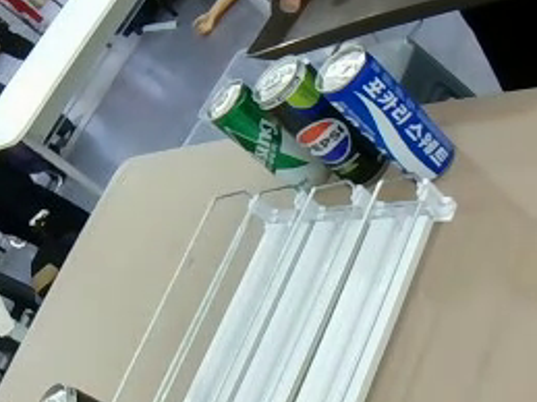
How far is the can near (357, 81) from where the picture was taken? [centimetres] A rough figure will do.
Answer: 58 centimetres
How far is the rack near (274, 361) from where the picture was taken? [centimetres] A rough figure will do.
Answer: 66 centimetres
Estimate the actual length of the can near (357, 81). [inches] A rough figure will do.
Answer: 5 inches
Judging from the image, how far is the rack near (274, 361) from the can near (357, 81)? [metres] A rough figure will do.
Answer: 0.25 metres
